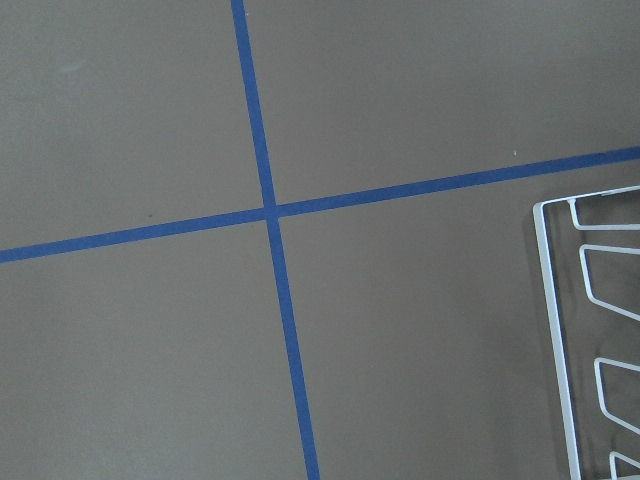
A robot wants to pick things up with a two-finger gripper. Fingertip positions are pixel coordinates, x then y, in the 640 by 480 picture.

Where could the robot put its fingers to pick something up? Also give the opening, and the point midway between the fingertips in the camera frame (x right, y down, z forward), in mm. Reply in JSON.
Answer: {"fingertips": [[521, 234], [560, 230]], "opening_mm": 31, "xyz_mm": [175, -7, 368]}

